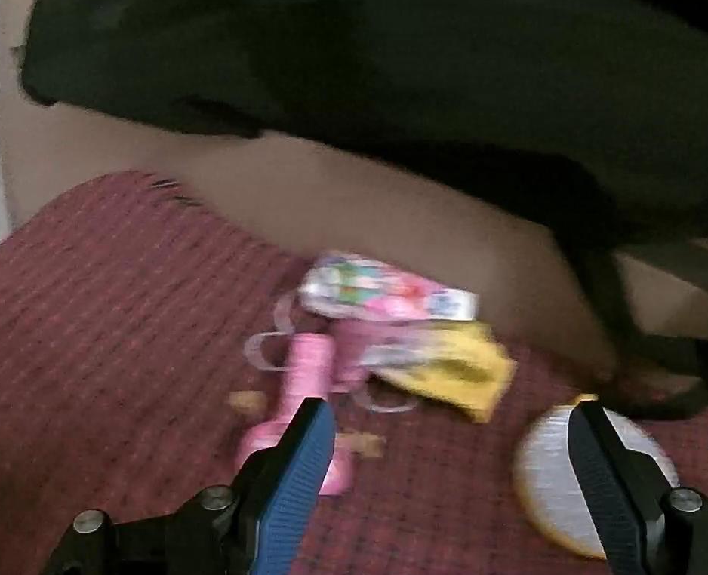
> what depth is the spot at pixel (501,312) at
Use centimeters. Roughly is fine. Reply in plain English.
The distance from the camera to the spot at pixel (501,312) is 33 cm.
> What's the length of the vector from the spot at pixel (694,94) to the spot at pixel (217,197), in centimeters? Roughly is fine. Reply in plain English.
The real-world distance between the spot at pixel (694,94) and the spot at pixel (217,197) is approximately 36 cm.
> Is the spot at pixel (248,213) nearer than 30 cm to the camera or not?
no
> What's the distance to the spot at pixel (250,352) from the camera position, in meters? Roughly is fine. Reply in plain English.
In this image, the depth of the spot at pixel (250,352) is roughly 0.29 m.
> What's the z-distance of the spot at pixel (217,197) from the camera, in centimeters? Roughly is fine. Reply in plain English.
The camera is separated from the spot at pixel (217,197) by 38 cm.
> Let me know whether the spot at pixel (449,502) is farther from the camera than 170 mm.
yes
